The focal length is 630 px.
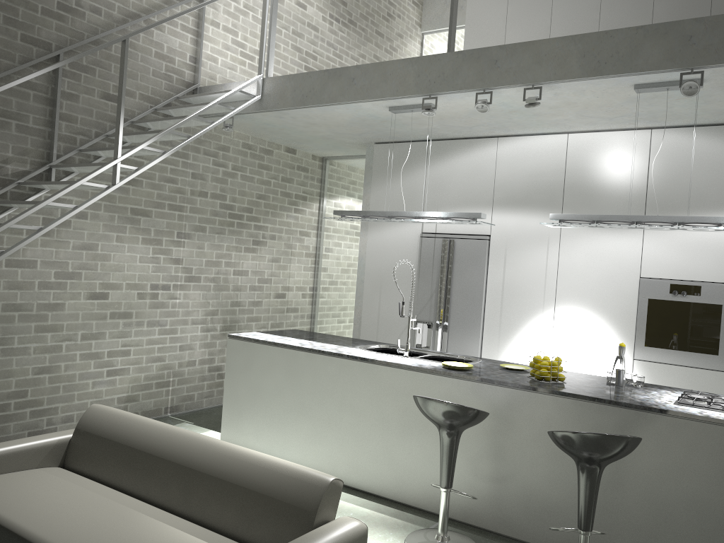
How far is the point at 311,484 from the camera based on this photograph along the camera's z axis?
2758 millimetres

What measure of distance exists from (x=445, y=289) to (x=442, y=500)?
9.37 feet

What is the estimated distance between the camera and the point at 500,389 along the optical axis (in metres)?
4.00

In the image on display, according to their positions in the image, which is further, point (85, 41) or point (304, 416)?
point (85, 41)

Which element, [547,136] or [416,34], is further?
[416,34]

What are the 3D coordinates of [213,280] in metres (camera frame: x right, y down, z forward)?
(-1.58, 0.09, 6.65)

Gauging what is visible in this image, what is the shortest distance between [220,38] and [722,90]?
467 centimetres

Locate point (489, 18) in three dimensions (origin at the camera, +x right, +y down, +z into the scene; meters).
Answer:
(1.72, -3.41, 8.44)

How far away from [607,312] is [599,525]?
89.3 inches

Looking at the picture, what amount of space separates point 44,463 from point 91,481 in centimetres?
36

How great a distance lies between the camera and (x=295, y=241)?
7.73 metres

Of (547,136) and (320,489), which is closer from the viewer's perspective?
(320,489)

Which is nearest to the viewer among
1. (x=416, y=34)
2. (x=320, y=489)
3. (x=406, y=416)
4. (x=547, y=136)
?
(x=320, y=489)

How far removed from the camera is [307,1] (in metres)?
7.61

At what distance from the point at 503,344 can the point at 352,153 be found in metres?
3.08

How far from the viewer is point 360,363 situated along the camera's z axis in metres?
4.60

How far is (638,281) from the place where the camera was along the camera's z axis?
5.34m

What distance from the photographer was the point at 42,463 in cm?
351

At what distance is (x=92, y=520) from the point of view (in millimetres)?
2822

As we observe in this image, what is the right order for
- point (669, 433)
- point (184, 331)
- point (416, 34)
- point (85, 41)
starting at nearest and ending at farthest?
1. point (669, 433)
2. point (85, 41)
3. point (184, 331)
4. point (416, 34)

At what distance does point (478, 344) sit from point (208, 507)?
12.0ft

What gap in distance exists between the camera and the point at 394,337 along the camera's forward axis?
6.65 m

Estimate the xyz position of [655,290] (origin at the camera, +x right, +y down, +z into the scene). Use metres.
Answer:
(2.46, 0.16, 5.25)
